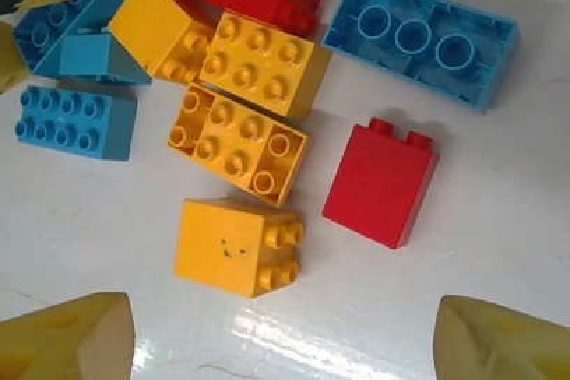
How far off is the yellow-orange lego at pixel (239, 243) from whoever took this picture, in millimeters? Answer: about 210 millimeters
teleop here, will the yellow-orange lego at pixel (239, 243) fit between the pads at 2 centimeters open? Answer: no
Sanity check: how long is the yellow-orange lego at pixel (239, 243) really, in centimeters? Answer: about 5 centimeters
